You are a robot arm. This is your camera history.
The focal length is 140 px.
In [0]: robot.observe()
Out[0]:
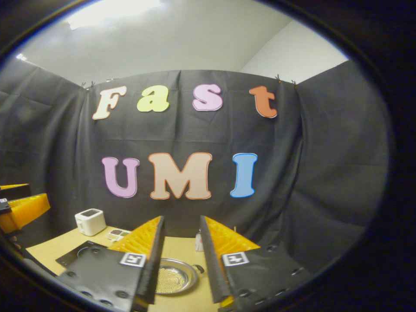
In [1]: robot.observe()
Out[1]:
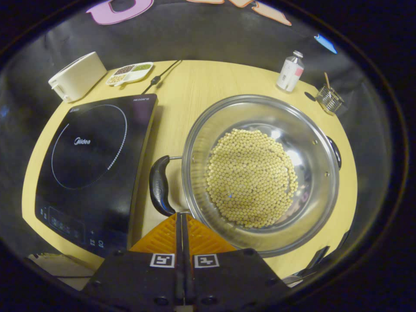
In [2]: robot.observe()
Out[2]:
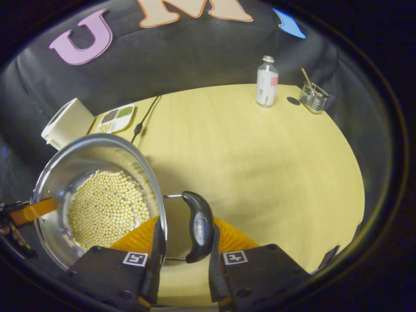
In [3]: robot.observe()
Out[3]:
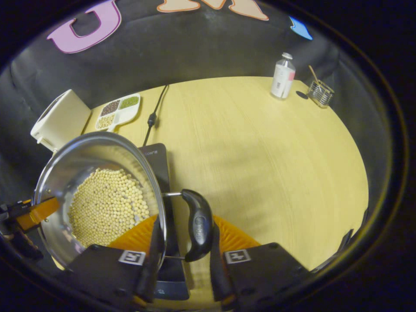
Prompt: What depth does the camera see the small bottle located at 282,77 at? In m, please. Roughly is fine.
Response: 0.31

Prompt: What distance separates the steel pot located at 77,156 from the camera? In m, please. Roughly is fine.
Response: 0.15

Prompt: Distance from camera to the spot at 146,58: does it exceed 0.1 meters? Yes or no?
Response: Yes

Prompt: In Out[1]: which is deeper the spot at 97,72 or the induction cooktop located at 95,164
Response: spot at 97,72

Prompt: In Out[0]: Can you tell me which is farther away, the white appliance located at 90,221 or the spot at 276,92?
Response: spot at 276,92

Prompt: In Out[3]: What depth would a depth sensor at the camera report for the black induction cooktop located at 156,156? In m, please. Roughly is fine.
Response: 0.22

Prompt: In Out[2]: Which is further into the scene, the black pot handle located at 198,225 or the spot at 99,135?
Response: spot at 99,135

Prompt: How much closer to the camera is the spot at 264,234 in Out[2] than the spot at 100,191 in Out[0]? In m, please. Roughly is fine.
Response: 0.51

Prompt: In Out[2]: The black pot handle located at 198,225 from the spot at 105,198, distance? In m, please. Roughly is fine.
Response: 0.18

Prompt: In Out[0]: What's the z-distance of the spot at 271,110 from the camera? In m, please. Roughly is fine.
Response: 0.88

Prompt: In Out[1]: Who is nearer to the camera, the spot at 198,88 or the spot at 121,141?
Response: spot at 121,141

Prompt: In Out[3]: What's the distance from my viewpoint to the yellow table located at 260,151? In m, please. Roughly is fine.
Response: 0.29

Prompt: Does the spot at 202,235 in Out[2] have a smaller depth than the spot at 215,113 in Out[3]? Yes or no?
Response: Yes

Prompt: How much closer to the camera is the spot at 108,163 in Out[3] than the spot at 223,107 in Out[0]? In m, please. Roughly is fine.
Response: 0.69

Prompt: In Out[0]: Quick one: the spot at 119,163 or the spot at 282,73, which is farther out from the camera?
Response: spot at 282,73

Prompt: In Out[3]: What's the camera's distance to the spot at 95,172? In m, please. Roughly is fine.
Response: 0.18

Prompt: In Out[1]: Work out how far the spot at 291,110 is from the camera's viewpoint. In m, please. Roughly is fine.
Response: 0.22

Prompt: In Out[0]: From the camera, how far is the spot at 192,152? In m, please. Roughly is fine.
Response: 0.82

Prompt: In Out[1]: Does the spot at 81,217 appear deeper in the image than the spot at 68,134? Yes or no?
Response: No

